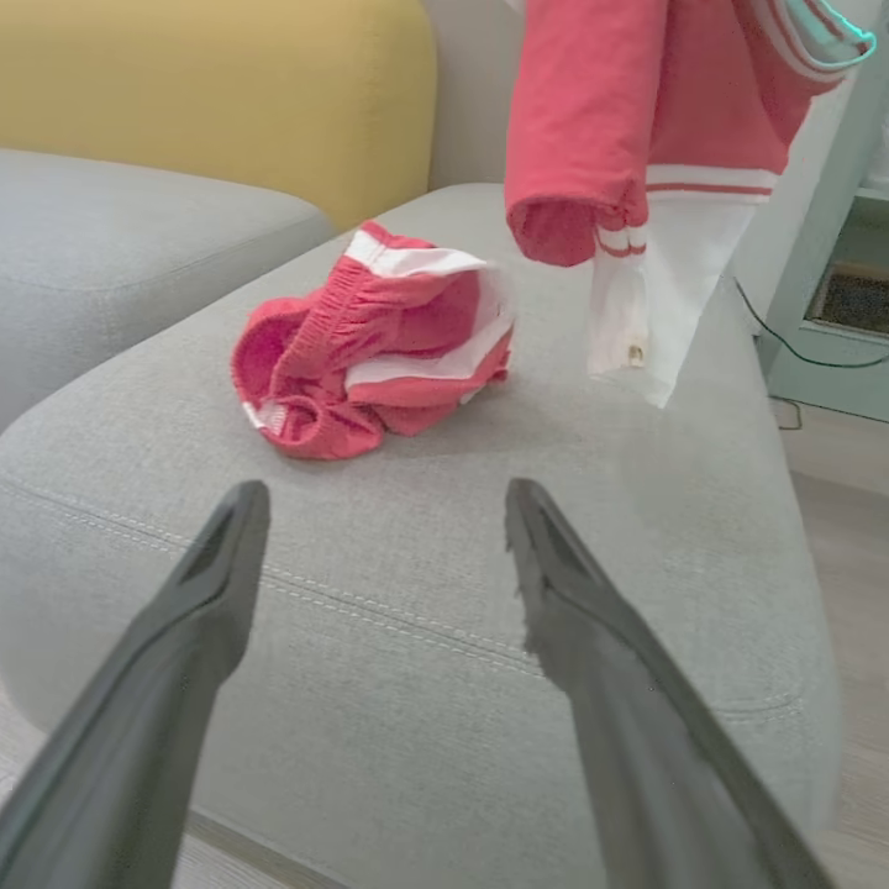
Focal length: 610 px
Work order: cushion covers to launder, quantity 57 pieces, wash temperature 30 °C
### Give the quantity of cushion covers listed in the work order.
57 pieces

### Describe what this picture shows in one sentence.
Two dark gripper fingers reach over a grey cushioned seat with a crumpled red and white garment on it, while another red and white garment hangs at the upper right.

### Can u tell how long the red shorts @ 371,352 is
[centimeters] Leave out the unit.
16.2

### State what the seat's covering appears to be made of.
It seems to be made of woven fabric.

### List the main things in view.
Red and white garments, sofa, yellow cushion, gripper fingers, cable

